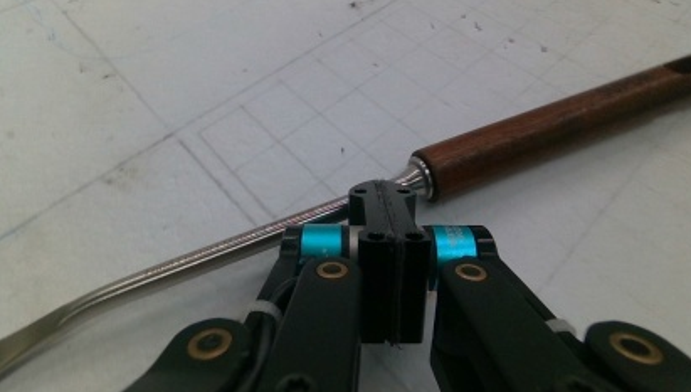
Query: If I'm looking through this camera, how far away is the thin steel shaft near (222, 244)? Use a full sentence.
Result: From the lens, the thin steel shaft near (222, 244) is about 11.1 cm away.
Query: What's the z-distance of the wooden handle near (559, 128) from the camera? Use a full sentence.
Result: The distance between the camera and the wooden handle near (559, 128) comes out to 12.4 cm.
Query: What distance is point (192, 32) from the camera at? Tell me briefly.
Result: The camera depth at point (192, 32) is 16.5 cm.
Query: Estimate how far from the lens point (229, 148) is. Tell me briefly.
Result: The z-distance from the camera to point (229, 148) is 13.0 cm.
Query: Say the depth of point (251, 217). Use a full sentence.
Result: The estimated depth of point (251, 217) from the camera is 11.6 cm.
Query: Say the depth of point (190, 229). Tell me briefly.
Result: The camera is separated from point (190, 229) by 11.4 cm.
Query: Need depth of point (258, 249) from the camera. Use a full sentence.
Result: The distance between the camera and point (258, 249) comes out to 11.0 cm.
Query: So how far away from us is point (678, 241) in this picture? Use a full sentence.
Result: The estimated depth of point (678, 241) from the camera is 11.2 cm.
